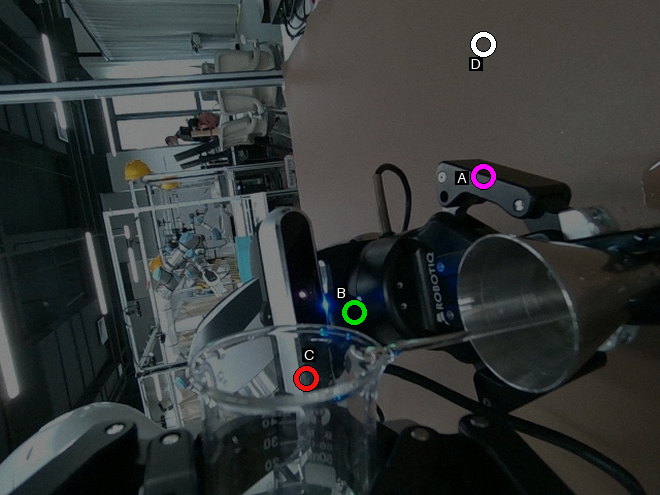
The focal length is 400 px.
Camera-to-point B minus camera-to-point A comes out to 71 millimetres.
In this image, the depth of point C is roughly 135 millimetres.
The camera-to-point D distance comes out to 412 millimetres.
